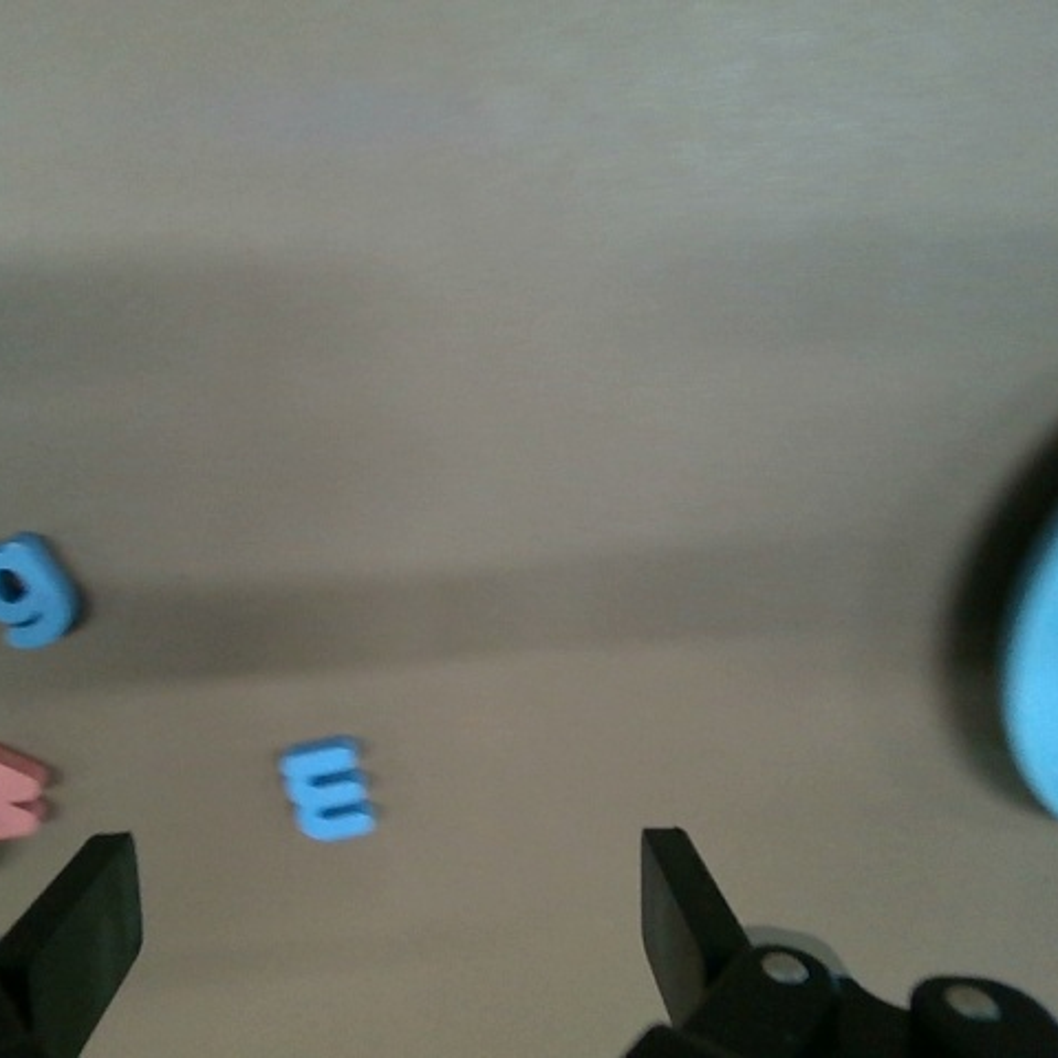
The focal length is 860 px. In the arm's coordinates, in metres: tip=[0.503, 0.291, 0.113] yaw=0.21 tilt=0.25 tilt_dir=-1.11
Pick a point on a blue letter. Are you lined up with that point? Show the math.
Blue letter: at (327, 787)
Going straight down, the gripper lands at: (387, 595)
Gap right in the picture: about -0.023 m
Gap up in the picture: about -0.068 m
Picture right, in the arm's axes = (cos(yaw), sin(yaw)) = (cos(0.21), sin(0.21)) = (0.978, 0.208)
Picture up, in the arm's axes = (-sin(yaw), cos(yaw)) = (-0.208, 0.978)
Move = gap right * picture right + gap up * picture up = -0.023 * (0.978, 0.208) + (-0.068) * (-0.208, 0.978) = (-0.008, -0.071) m
New position = tip + move = (0.503, 0.291) + (-0.008, -0.071) = (0.495, 0.220) m
Length of the move = sqrt((-0.008)^2 + (-0.071)^2) = 0.071 m
Lined up (within 0.02 m)? 0.071 >= 0.02, so no
